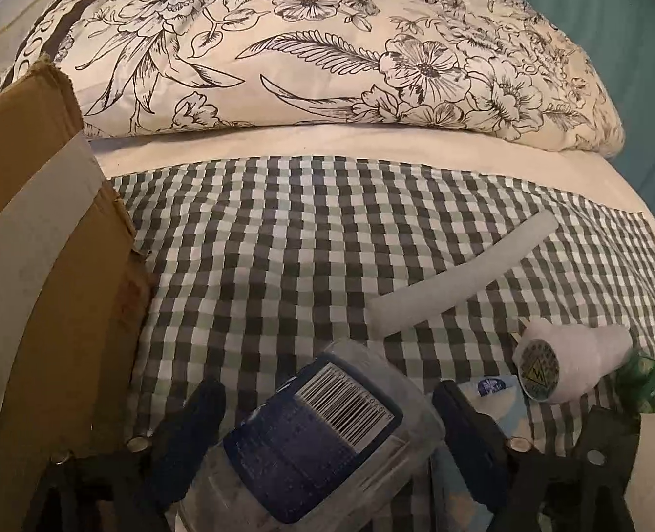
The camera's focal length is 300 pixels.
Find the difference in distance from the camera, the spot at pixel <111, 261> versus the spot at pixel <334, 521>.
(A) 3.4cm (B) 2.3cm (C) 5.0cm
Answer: C
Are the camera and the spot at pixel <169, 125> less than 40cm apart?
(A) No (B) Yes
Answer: B
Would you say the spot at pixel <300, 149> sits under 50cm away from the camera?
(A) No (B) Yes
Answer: B
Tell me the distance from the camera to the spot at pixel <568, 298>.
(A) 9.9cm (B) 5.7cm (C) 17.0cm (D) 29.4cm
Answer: C
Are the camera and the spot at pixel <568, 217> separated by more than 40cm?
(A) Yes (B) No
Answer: B
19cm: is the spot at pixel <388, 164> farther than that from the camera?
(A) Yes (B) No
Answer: A
